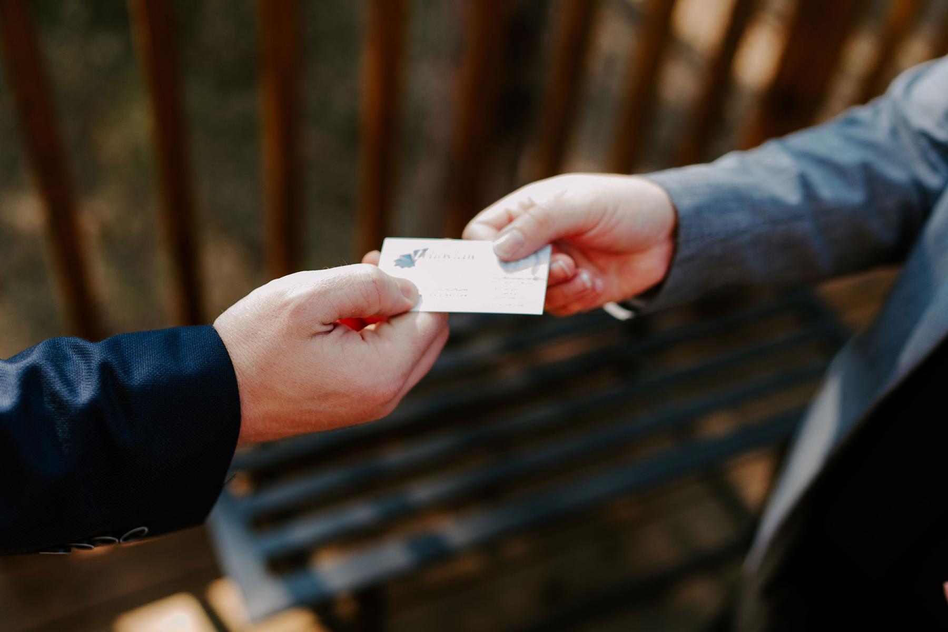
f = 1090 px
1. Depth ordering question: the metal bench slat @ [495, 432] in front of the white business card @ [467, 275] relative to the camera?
Nope.
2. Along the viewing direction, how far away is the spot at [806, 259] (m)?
0.644
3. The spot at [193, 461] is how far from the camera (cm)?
51.1
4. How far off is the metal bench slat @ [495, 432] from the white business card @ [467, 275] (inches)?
11.2
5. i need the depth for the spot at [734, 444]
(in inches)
33.9
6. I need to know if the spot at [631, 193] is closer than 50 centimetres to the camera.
Nope.
